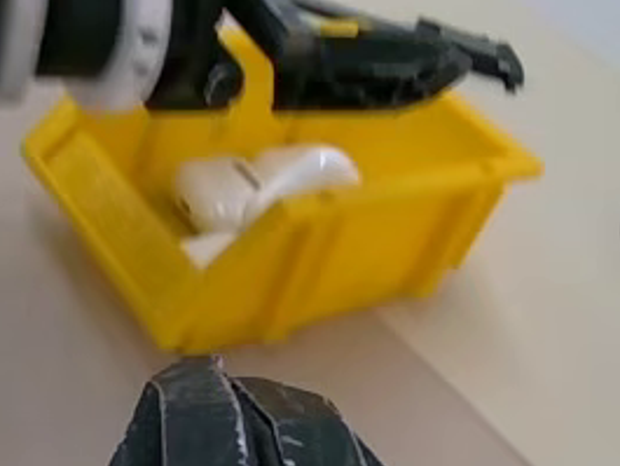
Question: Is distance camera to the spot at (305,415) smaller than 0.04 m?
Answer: Nope

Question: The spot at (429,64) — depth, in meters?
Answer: 0.332 m

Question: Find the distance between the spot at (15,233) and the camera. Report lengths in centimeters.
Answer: 36.7 cm

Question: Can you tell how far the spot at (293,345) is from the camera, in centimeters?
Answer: 37.6 cm

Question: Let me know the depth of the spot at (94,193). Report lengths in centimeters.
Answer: 34.8 cm

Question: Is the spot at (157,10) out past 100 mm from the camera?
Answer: Yep

